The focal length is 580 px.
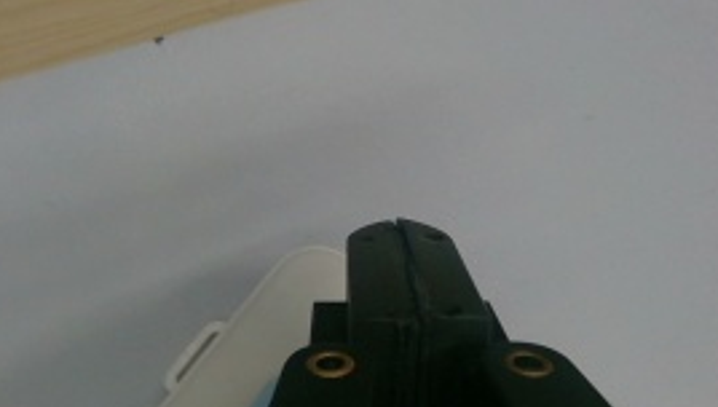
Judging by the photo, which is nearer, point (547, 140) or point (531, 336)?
point (531, 336)

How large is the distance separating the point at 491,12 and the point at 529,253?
0.101 m

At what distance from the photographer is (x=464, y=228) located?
6.94 inches

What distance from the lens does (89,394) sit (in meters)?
0.136

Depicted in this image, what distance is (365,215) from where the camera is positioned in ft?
0.569

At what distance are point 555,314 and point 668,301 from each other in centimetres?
3.7

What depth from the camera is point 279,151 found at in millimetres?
180

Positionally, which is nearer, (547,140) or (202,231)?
(202,231)

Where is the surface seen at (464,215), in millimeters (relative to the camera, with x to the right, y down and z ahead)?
(32, 4, 178)

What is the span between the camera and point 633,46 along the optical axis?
0.749 feet

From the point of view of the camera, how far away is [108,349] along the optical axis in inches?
5.61

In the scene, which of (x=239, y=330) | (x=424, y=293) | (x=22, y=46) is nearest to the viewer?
(x=424, y=293)

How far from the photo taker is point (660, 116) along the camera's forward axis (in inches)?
8.33

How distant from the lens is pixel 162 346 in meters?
0.145

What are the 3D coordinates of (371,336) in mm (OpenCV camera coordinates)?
(2, 18, 79)

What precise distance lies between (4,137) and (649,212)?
20.1 centimetres

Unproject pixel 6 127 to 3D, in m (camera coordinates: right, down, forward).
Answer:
(-0.105, -0.023, 0.169)

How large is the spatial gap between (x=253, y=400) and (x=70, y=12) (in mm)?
183

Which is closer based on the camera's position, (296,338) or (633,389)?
(296,338)

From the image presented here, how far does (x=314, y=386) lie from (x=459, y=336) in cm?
2.2

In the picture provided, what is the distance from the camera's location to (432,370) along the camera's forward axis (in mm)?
79

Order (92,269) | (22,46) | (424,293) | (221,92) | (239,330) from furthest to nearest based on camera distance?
(22,46) > (221,92) > (92,269) > (239,330) > (424,293)

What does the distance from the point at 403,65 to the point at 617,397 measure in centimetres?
12.4
